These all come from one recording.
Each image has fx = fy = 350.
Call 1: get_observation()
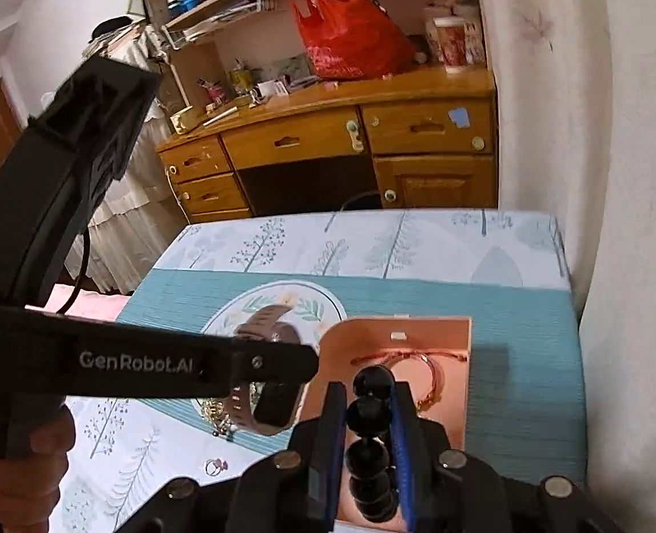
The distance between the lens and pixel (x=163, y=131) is 1317 millimetres.
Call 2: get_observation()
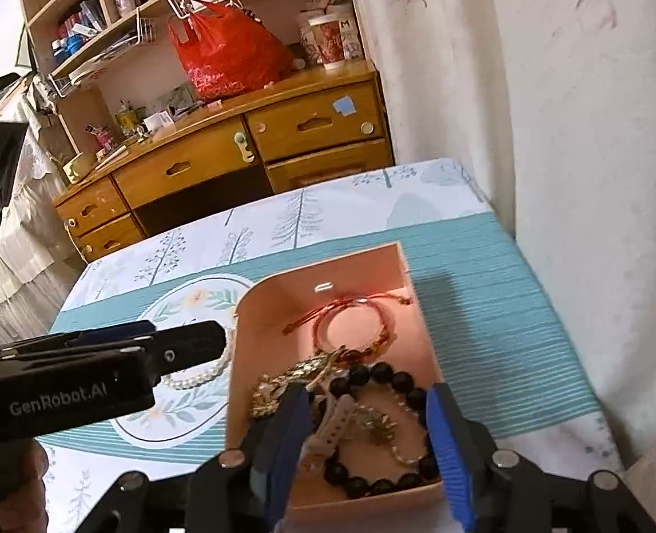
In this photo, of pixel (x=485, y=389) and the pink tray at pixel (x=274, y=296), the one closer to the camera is pixel (x=485, y=389).
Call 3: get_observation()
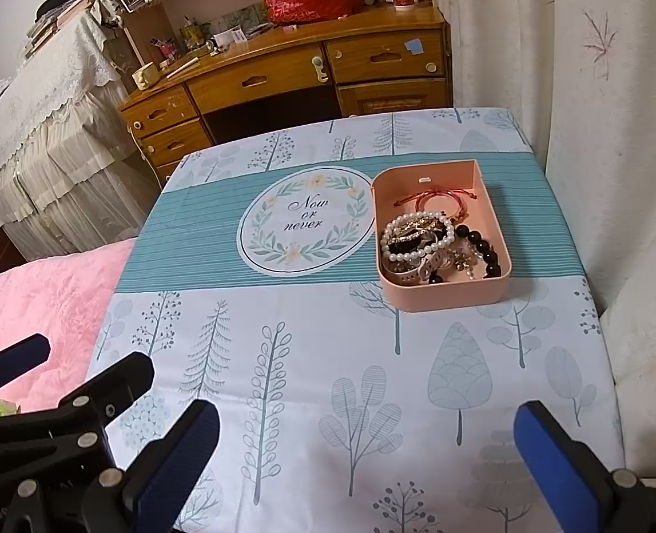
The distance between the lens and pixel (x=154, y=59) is 1216 millimetres.
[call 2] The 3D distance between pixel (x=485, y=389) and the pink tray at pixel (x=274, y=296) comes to 176 millimetres.
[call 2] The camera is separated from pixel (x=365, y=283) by 283 millimetres.
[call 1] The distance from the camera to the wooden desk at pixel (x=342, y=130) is 921 millimetres.
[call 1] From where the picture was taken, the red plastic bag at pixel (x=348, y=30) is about 825 millimetres away.
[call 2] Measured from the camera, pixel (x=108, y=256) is 551 millimetres away.
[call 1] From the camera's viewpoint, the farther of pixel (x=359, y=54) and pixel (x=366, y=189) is pixel (x=366, y=189).
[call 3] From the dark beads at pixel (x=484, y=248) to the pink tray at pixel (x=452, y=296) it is 74 millimetres.
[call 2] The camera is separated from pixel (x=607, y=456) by 136 millimetres.
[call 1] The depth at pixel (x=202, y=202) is 1316 millimetres.
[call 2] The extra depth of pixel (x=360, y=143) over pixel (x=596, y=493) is 832 millimetres.
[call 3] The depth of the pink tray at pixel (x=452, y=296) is 319 millimetres.
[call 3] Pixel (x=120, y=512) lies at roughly 53 millimetres from the camera.
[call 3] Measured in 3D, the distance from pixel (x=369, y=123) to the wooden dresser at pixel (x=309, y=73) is 529 millimetres.
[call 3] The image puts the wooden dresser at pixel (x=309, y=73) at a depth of 963 millimetres.
